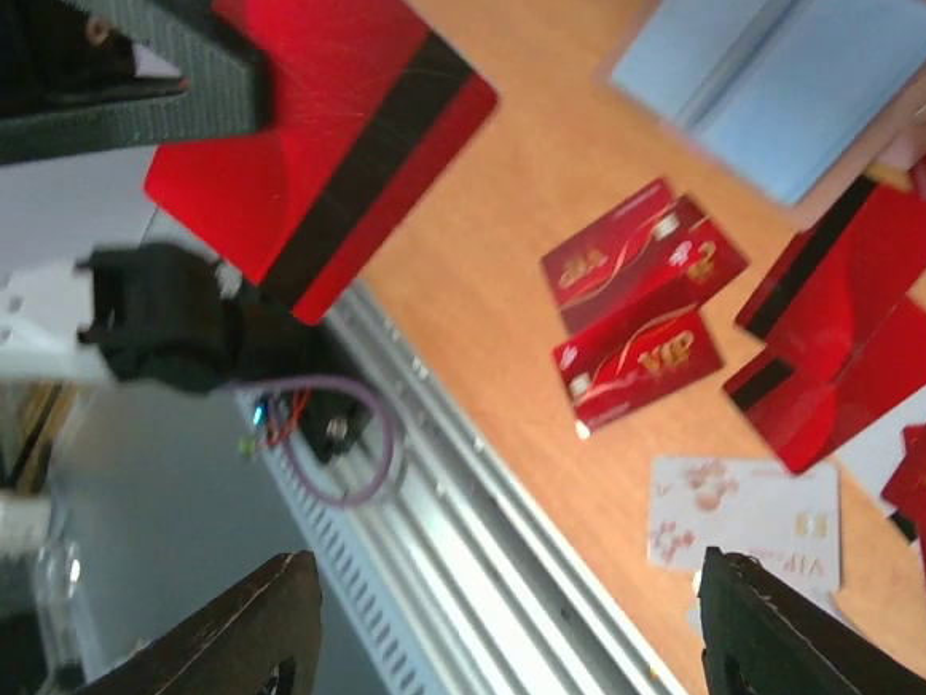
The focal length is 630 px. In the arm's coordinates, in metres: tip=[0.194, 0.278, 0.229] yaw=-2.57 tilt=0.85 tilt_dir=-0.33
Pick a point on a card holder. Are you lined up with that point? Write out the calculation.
Card holder: pixel (780, 82)
Going straight down, the gripper lands at: (805, 514)
Gap right in the picture ≈ 0.007 m (as if seen from straight overhead; perspective puts the point's pixel left of the landing spot)
Gap up in the picture ≈ 0.198 m
Picture right, in the arm's axes = (cos(yaw), sin(yaw)) = (cos(-2.57), sin(-2.57)) = (-0.841, -0.541)
Picture up, in the arm's axes = (-sin(yaw), cos(yaw)) = (0.541, -0.841)
Move = gap right · picture right + gap up · picture up = 0.007 · (-0.841, -0.541) + 0.198 · (0.541, -0.841) = (0.101, -0.170) m
New position = tip + move = (0.194, 0.278) + (0.101, -0.170) = (0.295, 0.108) m
Length of the move = √(0.101² + (-0.170)²) = 0.198 m
Lined up (within 0.02 m)? 0.198 ≥ 0.02, so no
